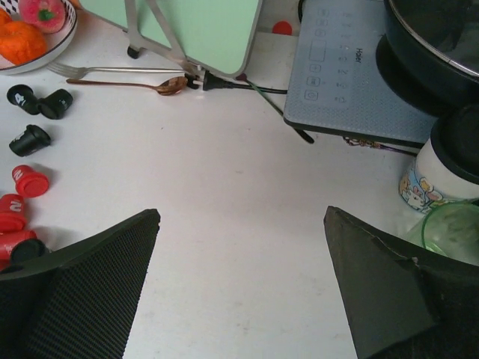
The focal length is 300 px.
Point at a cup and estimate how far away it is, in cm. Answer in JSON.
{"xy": [34, 138], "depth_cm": 40.1}
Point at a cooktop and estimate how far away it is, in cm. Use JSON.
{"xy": [340, 95], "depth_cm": 39.1}
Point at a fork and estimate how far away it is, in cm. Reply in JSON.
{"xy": [63, 70], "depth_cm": 49.2}
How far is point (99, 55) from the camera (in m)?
0.512
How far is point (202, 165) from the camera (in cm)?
40.2
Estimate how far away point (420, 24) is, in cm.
38.5
